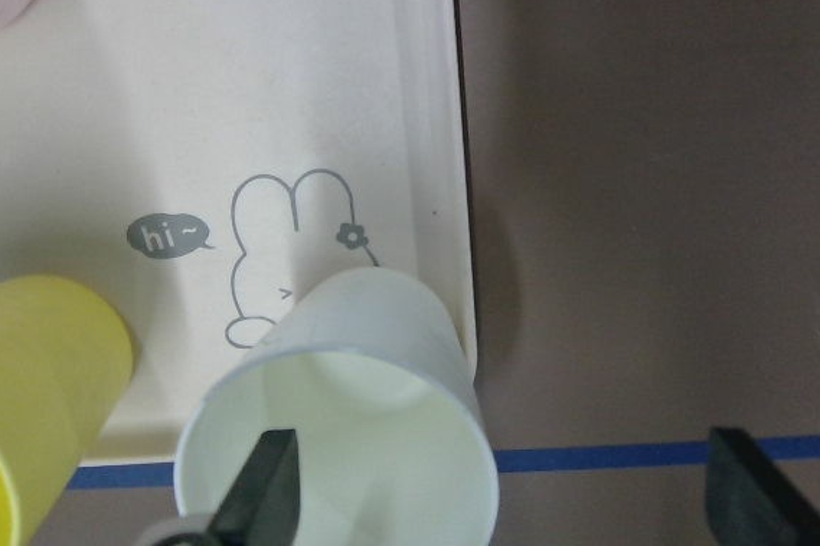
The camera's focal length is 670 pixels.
The gripper's remaining advance to be level with the cup seen at [362, 369] is 8 cm.
Relative to the end effector, the cup seen at [362, 369] falls on the left.
